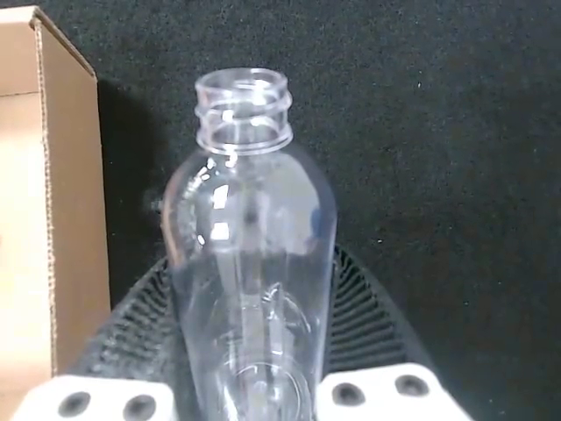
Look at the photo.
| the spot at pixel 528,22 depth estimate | 0.198 metres |
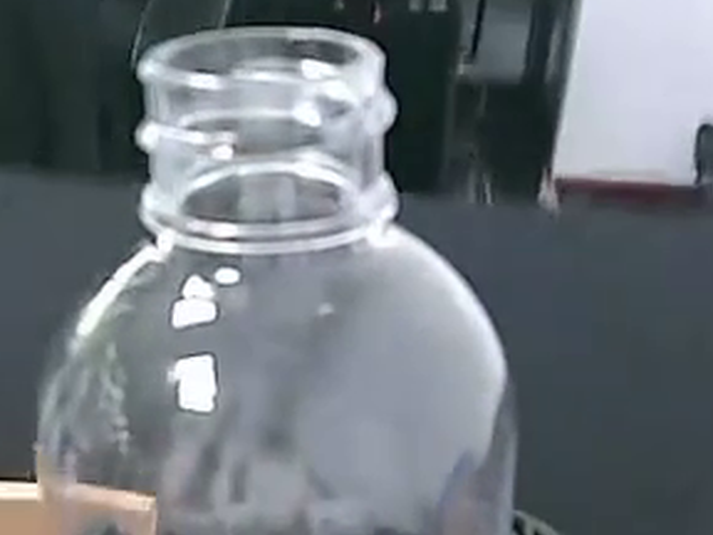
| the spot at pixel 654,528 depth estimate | 0.308 metres |
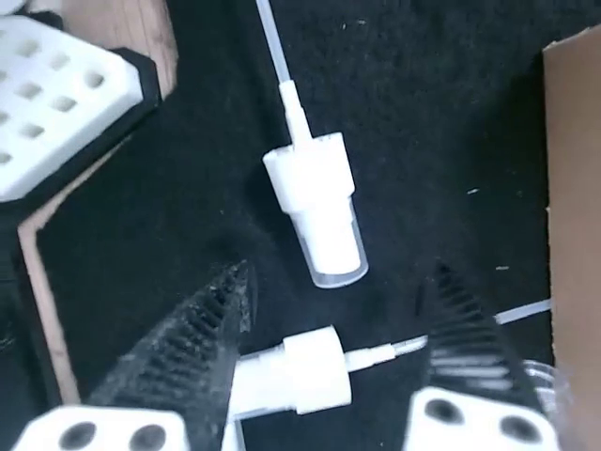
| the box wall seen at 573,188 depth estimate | 0.125 metres |
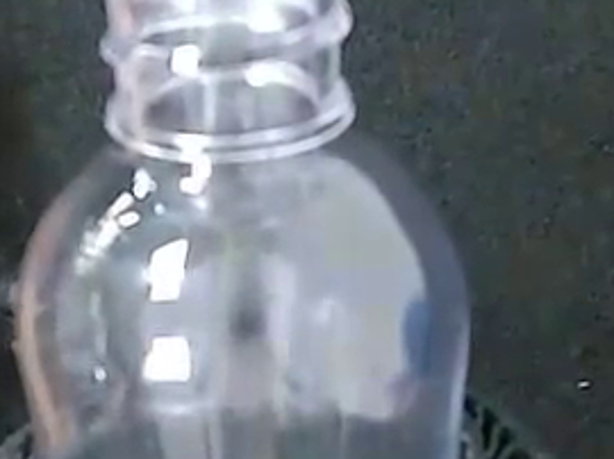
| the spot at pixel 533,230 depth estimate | 0.186 metres |
